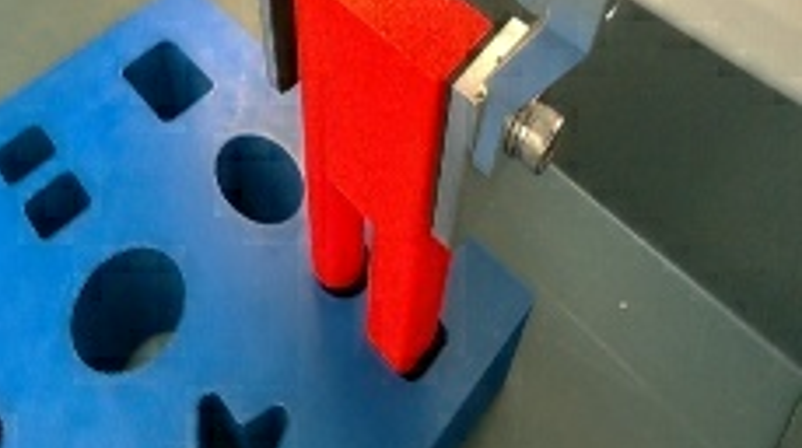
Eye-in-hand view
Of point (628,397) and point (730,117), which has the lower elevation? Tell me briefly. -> It's point (628,397).
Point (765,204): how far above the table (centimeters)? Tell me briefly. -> It's 4.1 cm up.
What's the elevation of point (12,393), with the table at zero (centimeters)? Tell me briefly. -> Its height is 4.9 cm.
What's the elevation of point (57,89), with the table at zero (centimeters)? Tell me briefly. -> Its height is 4.9 cm.
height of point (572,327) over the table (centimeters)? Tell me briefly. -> It's 0.0 cm up.
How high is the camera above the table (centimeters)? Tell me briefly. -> It's 21.9 cm up.
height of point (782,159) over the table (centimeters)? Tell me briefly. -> Its height is 5.8 cm.
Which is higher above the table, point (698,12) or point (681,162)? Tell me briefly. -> It's point (698,12).
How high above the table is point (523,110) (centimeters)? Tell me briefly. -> It's 14.6 cm up.
